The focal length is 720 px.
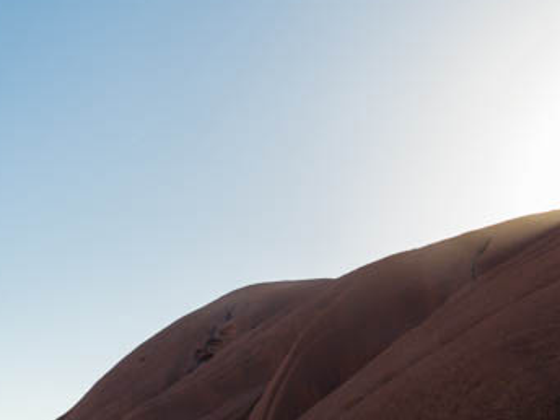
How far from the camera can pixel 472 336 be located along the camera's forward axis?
7715 centimetres

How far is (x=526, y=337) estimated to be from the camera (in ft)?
231

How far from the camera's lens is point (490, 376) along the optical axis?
68783 millimetres

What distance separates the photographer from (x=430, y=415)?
231 feet

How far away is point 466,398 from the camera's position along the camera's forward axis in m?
68.8

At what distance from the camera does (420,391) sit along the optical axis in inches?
2918

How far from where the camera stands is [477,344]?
74.7 metres

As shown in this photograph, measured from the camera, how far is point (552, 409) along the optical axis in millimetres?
61030

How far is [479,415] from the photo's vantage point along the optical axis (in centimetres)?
6601
